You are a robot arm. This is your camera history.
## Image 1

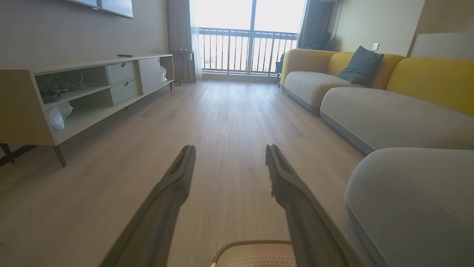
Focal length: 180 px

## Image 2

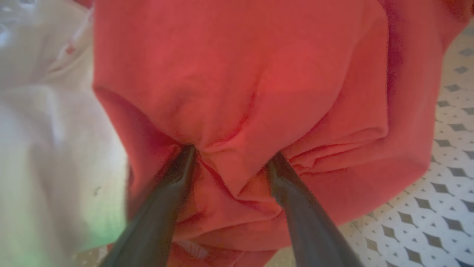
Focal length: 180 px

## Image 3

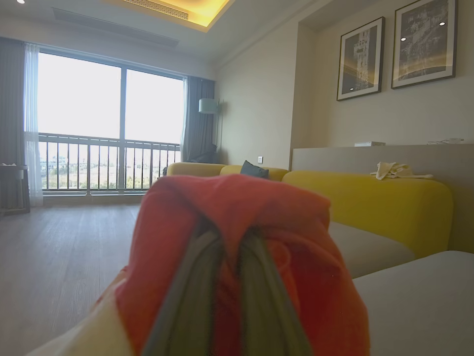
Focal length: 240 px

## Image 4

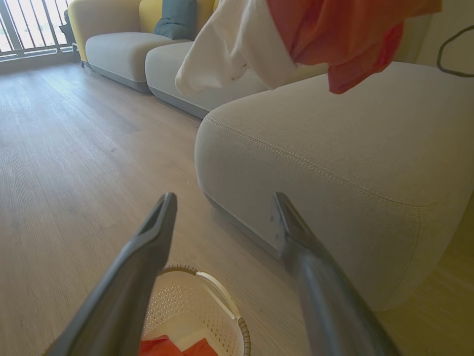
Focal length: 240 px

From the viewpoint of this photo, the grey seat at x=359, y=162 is 398 millimetres away.
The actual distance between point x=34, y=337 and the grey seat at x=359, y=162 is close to 742 millimetres.
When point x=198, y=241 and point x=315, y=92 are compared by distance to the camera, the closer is point x=315, y=92.
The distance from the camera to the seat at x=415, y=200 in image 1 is 415 millimetres.
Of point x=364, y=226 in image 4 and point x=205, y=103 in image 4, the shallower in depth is point x=364, y=226 in image 4.
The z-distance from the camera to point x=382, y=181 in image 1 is 516 millimetres.
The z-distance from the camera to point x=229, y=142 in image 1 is 1281 millimetres.
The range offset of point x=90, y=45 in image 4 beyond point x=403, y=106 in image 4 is 1461 millimetres.
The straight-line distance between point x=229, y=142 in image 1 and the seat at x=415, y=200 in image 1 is 992 millimetres.
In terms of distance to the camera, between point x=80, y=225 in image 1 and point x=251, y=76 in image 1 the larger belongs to point x=251, y=76 in image 1.
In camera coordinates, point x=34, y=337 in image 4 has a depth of 495 millimetres.
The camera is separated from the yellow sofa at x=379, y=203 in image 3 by 1308 millimetres.
